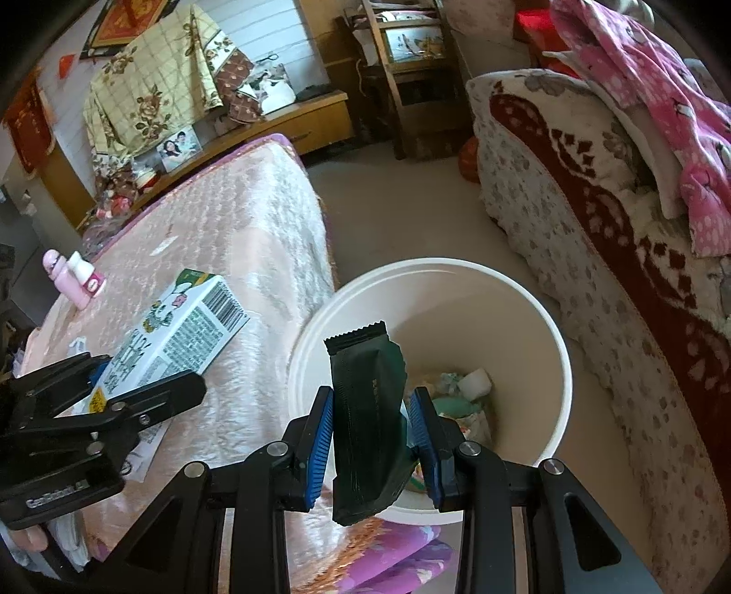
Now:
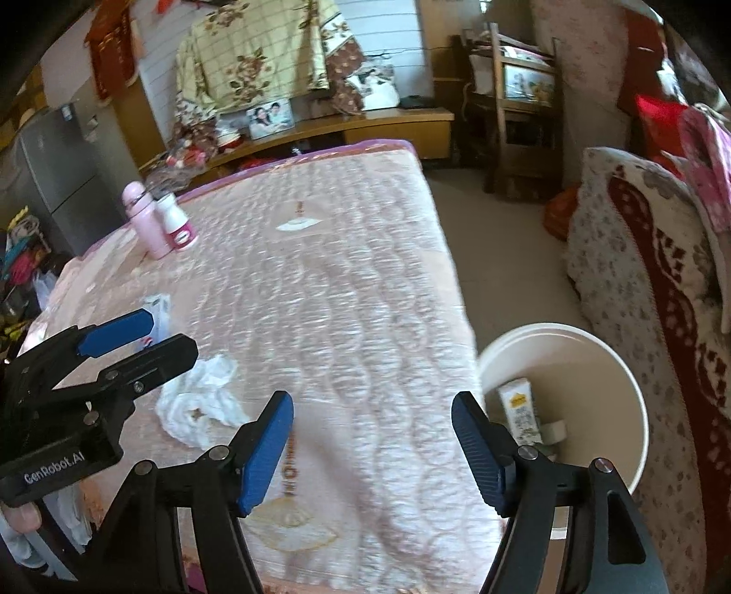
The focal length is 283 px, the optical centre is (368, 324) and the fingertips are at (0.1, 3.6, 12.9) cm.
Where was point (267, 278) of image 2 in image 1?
[135, 299]
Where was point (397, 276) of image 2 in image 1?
[208, 264]
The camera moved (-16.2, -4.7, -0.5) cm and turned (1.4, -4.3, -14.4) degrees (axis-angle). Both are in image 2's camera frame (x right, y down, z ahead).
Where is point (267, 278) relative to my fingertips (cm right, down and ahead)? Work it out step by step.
In image 1: (135, 299)
Lens distortion: too large to triangulate
Estimated depth ≈ 32.3 cm
Right of the camera ≈ -12.1 cm
Down from the camera ≈ -5.6 cm
From the fingertips = (right, down, depth) − fingertips = (-12.1, -5.6, 32.3) − (0.1, 3.6, 12.9) = (-12.2, -9.2, 19.4) cm
If I closed now, would that point be between the fingertips? no
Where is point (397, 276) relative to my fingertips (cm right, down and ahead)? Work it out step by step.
In image 1: (208, 264)
Lens distortion: too large to triangulate
Estimated depth ≈ 28.7 cm
Right of the camera = (x − centre x) × depth / focal length = (397 − 368) × 28.7 / 283 = 2.9 cm
Down from the camera = (y − centre y) × depth / focal length = (276 − 324) × 28.7 / 283 = -4.9 cm
From the fingertips = (right, down, depth) − fingertips = (2.9, -4.9, 28.7) − (0.1, 3.6, 12.9) = (2.8, -8.5, 15.8) cm
If I closed now, would that point be between the fingertips? no
